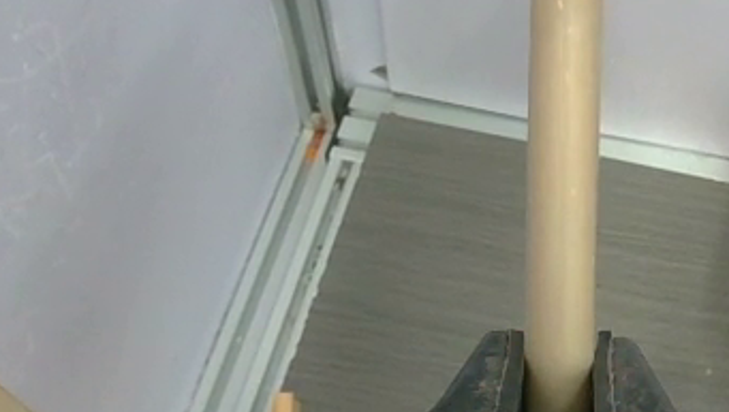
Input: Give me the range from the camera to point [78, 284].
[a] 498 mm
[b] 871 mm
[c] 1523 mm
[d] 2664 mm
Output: a
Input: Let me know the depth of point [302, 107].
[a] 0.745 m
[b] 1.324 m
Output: a
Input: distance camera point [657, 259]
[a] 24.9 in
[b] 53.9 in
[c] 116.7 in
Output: a
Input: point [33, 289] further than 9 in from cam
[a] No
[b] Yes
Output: b
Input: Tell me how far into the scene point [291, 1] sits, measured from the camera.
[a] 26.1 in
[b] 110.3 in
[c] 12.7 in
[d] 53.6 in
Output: a
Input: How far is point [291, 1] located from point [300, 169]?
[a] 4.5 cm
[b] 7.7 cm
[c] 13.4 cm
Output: c
